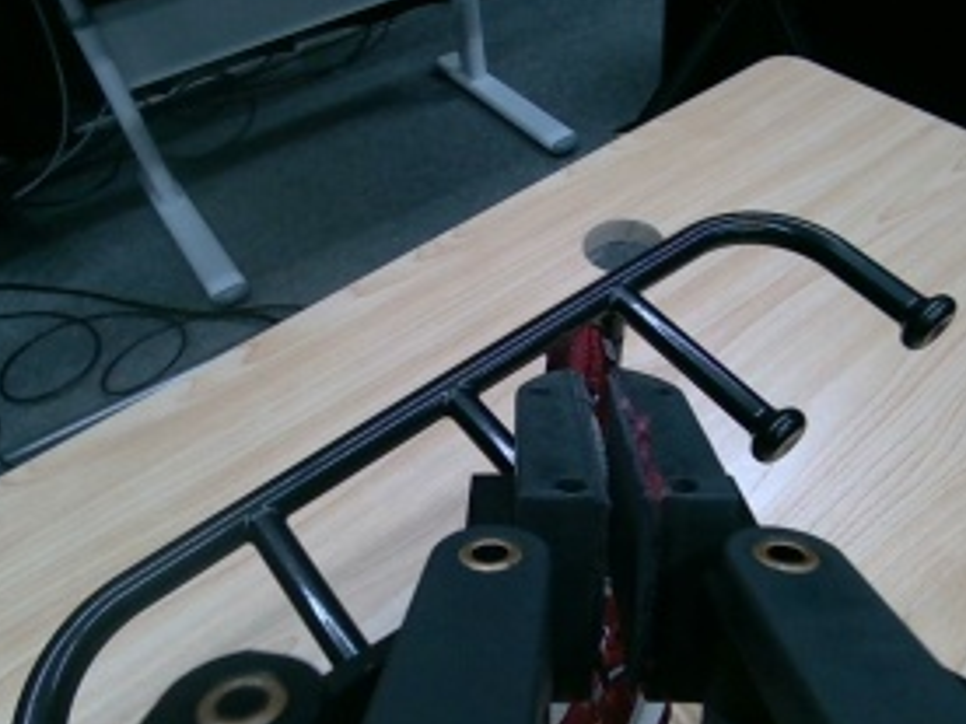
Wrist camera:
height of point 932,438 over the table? It's 0.0 centimetres up.
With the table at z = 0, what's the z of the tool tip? The tips are 21.5 centimetres up.
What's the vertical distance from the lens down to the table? It's 30.9 centimetres up.
